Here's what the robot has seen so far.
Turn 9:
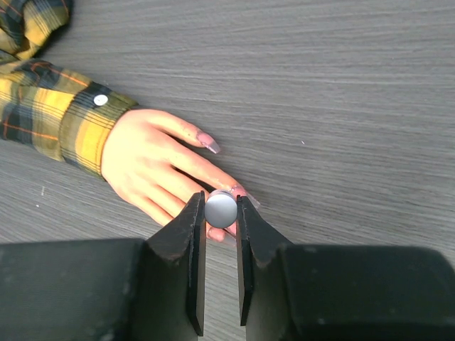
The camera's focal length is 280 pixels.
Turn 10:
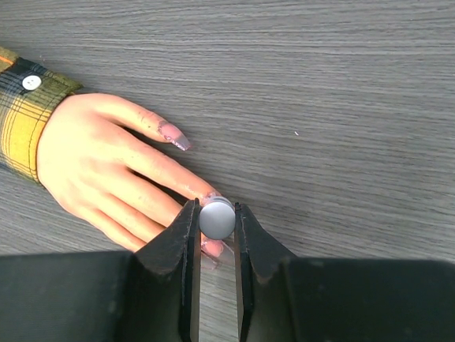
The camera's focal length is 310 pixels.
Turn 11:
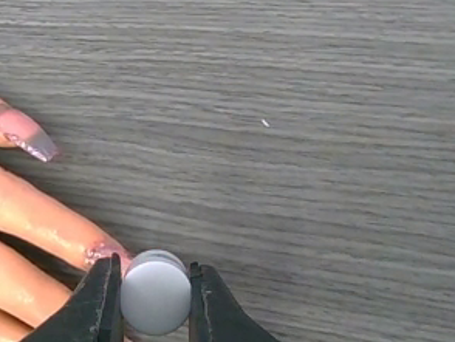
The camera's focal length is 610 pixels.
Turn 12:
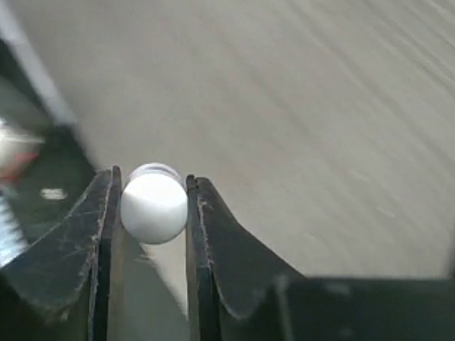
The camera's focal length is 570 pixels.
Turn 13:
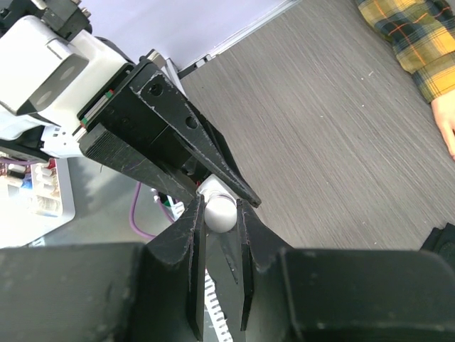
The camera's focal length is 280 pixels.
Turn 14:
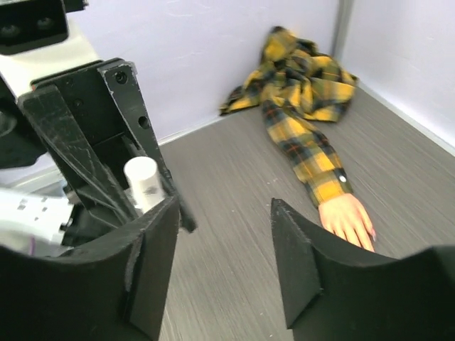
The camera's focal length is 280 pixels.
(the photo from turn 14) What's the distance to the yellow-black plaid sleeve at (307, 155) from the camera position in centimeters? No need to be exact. Its depth is about 58 cm.
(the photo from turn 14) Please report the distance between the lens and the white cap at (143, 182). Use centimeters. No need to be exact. 15 cm from the camera.
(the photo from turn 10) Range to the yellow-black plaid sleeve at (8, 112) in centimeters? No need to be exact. It's about 21 cm away.
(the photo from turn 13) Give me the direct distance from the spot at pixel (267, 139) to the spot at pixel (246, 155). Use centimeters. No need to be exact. Roughly 5 cm in a straight line.
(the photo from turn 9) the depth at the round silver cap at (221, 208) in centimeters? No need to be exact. Estimated at 13 cm.
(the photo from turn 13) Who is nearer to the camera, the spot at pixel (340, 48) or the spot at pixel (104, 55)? The spot at pixel (104, 55) is the nearer one.
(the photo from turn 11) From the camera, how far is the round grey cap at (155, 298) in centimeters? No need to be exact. Maybe 13 cm.
